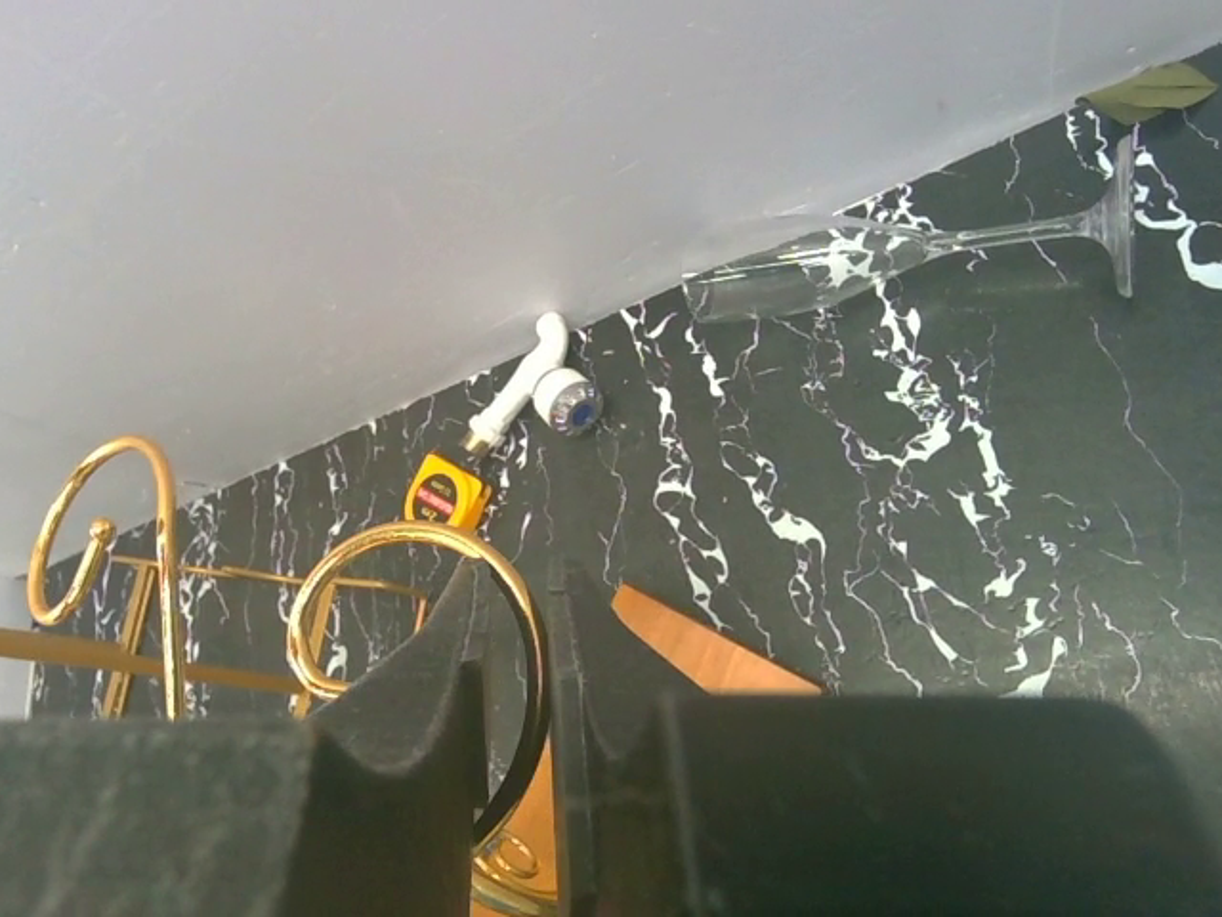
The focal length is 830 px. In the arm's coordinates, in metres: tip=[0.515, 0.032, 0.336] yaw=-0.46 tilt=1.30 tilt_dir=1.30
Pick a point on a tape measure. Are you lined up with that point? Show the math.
Tape measure: pixel (447, 497)
Where the gripper would land if lowered vertically: (903, 699)
Error right in the picture ≈ -0.266 m
Error up in the picture ≈ 0.149 m
Picture right, in the arm's axes = (cos(yaw), sin(yaw)) = (cos(-0.46), sin(-0.46)) = (0.896, -0.444)
Picture up, in the arm's axes = (-sin(yaw), cos(yaw)) = (0.444, 0.896)
Move = error right · picture right + error up · picture up = -0.266 · (0.896, -0.444) + 0.149 · (0.444, 0.896) = (-0.172, 0.252) m
Goal = tip + move = (0.515, 0.032) + (-0.172, 0.252) = (0.343, 0.284) m
Distance to move = √((-0.172)² + 0.252²) = 0.305 m
Lined up (within 0.02 m)? 0.305 ≥ 0.02, so no
